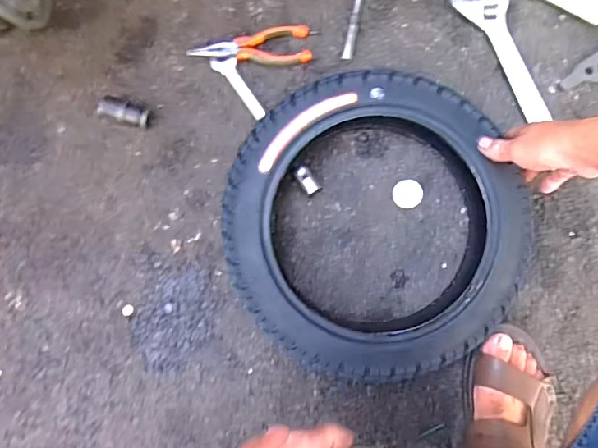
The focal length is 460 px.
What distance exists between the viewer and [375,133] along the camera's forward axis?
0.605 meters

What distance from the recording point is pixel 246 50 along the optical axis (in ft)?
1.915

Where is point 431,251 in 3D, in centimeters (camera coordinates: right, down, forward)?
(17.2, 3.6, 59.9)

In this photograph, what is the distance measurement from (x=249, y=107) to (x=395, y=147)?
0.642ft

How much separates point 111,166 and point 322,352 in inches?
14.22

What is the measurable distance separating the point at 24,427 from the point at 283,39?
60.2 cm

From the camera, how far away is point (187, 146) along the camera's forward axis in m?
0.606

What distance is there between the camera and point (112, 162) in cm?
60.8

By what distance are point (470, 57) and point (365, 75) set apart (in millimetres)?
165

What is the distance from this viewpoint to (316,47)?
0.609 metres

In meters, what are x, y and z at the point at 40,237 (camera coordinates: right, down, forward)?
(-0.335, 0.018, 0.600)

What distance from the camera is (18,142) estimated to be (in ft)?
1.985

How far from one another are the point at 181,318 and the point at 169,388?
0.296ft

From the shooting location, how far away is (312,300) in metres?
0.597

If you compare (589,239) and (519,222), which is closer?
(519,222)

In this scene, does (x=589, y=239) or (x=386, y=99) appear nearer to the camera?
(x=386, y=99)

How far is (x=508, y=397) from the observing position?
1.759ft

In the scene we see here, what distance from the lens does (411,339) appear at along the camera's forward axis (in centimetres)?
52.9

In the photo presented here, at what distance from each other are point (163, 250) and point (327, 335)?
23.9 cm

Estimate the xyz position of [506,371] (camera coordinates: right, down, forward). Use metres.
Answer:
(0.248, 0.176, 0.553)
